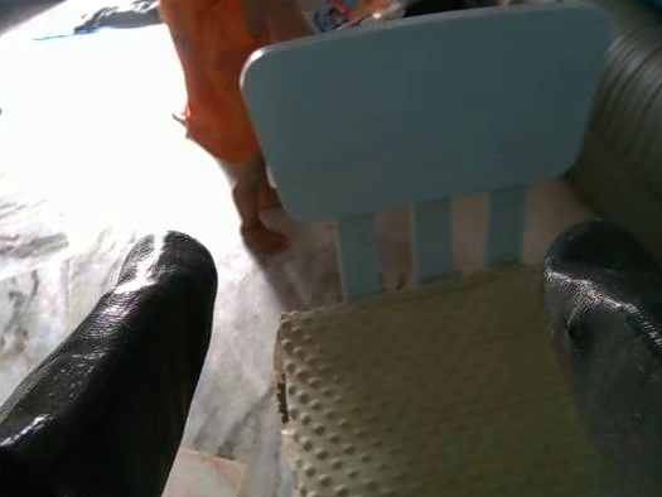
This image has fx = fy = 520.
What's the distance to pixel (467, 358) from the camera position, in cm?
~57.6 cm

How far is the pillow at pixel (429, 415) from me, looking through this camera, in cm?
~53.5 cm

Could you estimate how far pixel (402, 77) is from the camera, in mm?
~509 mm

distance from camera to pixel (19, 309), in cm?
~114.2 cm

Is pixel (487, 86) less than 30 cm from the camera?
no

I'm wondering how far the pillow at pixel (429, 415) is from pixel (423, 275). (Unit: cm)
~18.0 cm

